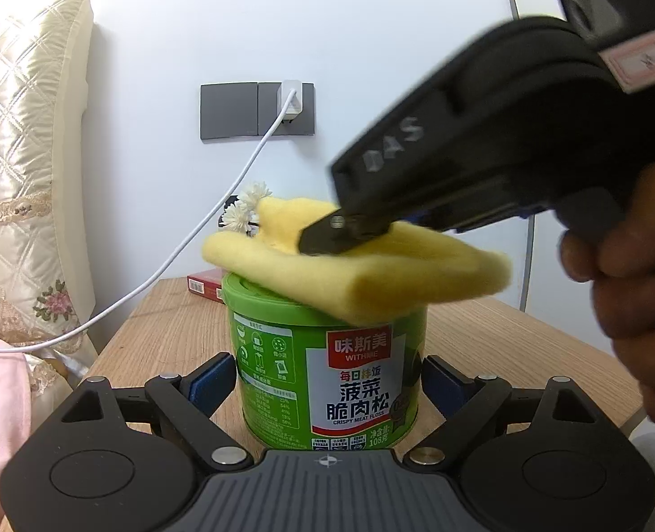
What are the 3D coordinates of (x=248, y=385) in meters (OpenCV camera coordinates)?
(-0.033, 0.049, 0.129)

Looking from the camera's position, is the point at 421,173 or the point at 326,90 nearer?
the point at 421,173

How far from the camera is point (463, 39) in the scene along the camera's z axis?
0.513 metres

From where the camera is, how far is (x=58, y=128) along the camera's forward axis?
297mm

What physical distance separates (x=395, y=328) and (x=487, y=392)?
0.041 meters

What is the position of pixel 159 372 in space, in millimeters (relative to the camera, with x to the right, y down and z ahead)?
(-120, 75, 211)

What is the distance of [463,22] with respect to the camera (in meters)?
0.504

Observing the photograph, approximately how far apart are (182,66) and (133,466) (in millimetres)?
528

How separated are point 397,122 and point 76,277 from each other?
0.457 metres

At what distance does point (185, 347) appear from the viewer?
25.1 cm

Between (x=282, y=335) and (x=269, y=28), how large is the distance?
51.4cm

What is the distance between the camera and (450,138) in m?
0.071

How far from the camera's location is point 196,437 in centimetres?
6.4

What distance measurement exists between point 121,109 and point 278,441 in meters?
0.502

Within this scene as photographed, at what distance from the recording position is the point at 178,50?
0.401m

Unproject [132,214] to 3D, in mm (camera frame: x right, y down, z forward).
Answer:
(-290, -79, 438)

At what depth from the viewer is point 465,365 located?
21.4 cm

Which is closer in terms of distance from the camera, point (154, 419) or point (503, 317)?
point (154, 419)

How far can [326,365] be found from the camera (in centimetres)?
11.5

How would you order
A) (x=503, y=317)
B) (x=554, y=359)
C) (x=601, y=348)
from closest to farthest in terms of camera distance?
(x=554, y=359) < (x=503, y=317) < (x=601, y=348)

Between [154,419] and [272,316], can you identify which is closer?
[154,419]

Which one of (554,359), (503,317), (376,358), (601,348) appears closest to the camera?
(376,358)

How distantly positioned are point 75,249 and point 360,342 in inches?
17.25
